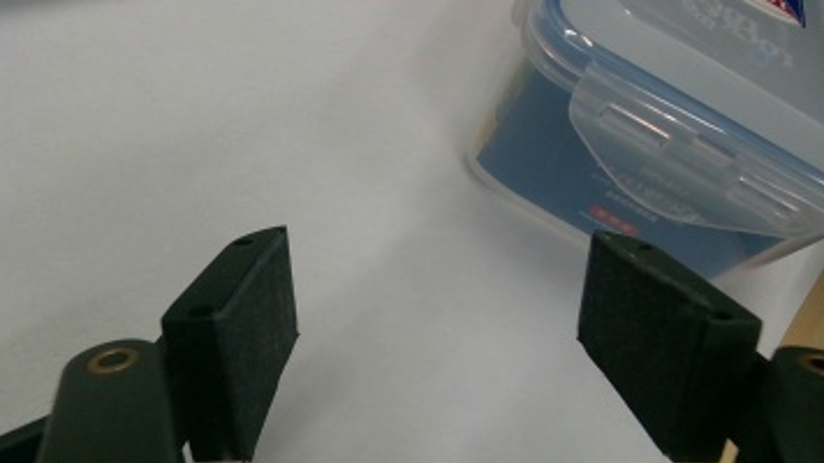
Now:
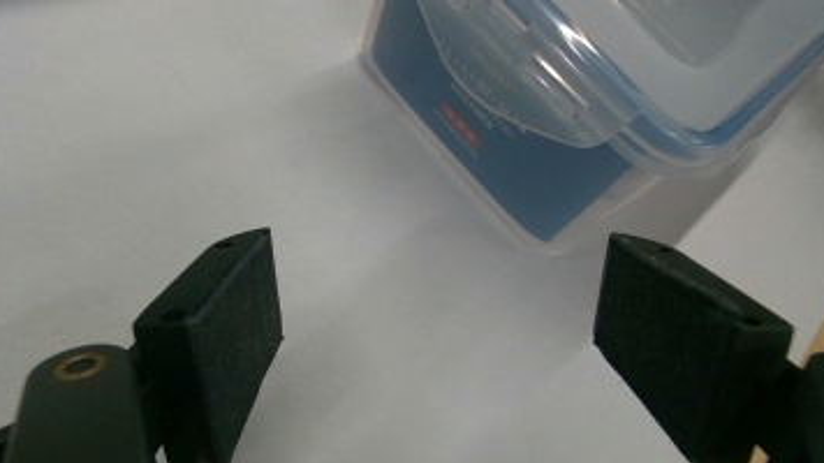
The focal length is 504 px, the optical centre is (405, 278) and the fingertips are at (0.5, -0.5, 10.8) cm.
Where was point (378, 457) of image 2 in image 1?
[384, 452]
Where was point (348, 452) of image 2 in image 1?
[357, 447]
